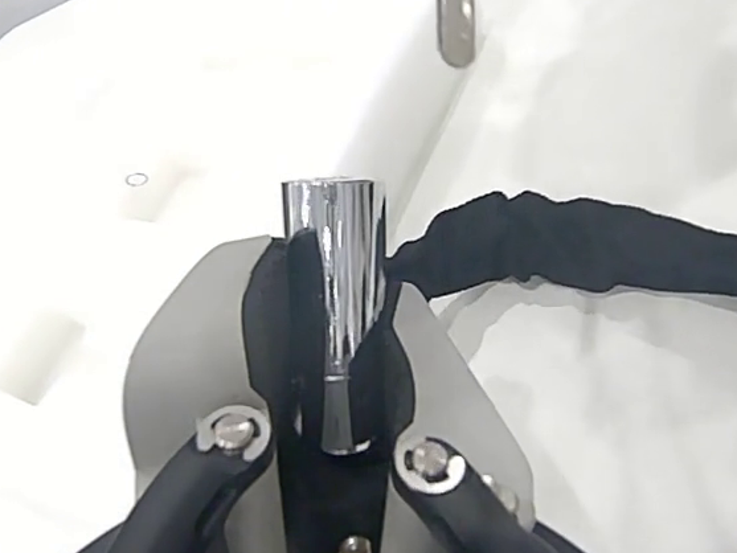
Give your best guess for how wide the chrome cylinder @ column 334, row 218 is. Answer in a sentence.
For the chrome cylinder @ column 334, row 218, the width is 1.5 centimetres.
